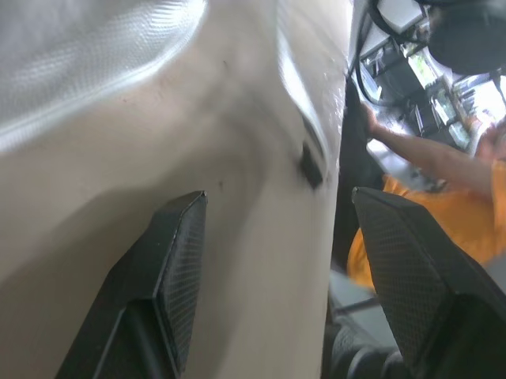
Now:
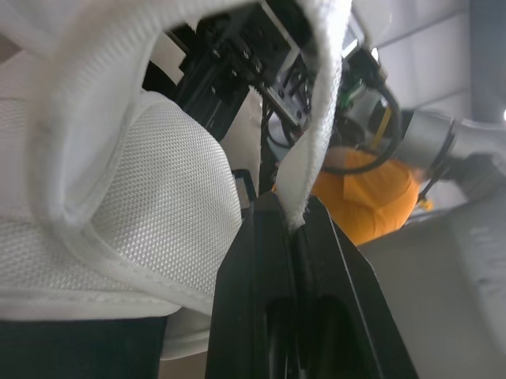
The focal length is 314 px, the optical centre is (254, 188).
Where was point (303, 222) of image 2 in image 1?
moved
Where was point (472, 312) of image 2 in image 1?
out of view
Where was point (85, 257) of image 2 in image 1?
out of view
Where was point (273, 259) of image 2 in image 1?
on the gripper
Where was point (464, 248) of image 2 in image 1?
out of view
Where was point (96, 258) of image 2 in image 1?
out of view
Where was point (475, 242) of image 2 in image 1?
out of view
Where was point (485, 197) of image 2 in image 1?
out of view
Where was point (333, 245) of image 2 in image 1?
on the gripper
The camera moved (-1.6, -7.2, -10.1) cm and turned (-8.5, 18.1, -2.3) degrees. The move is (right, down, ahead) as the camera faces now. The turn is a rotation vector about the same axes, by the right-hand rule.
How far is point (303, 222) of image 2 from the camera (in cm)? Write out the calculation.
Same point in image 1: it moved, so can't triangulate
Depth by eye ≈ 7.1 cm
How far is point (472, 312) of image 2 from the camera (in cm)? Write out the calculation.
Same point in image 1: out of view, so can't triangulate
Depth by eye ≈ 24.6 cm
